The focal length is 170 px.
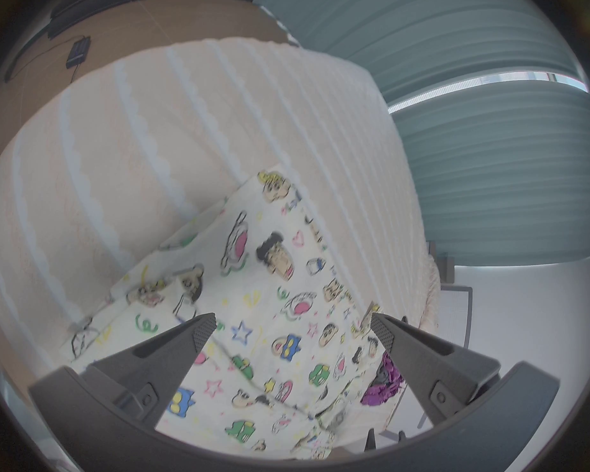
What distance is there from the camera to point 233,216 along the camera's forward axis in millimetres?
173

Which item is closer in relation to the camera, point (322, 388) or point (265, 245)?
point (265, 245)

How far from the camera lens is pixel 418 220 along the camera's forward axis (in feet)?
3.022

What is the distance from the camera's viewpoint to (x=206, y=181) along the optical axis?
16.0 cm

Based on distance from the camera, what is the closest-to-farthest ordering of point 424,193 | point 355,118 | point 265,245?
point 265,245
point 355,118
point 424,193

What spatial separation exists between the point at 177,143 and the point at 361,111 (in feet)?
1.883

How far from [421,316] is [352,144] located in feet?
4.121

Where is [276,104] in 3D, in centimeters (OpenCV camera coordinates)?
(-3.0, -21.6, 22.7)

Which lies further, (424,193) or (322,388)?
(424,193)

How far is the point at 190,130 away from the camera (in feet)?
0.479

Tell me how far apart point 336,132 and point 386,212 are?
0.301m

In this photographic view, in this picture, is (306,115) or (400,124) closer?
(306,115)

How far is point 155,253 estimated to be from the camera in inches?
4.64

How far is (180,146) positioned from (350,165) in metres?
0.341

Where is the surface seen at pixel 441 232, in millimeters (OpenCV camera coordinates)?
(1512, -33, 1363)

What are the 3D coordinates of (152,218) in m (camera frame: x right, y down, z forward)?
(-0.133, -0.017, 0.124)

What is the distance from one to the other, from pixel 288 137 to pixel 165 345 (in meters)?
0.280

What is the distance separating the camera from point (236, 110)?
7.18 inches

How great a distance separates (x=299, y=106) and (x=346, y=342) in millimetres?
491

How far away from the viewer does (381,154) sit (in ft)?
1.718

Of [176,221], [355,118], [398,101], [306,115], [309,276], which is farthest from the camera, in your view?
[398,101]

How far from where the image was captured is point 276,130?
0.226 m

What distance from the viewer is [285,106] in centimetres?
24.0
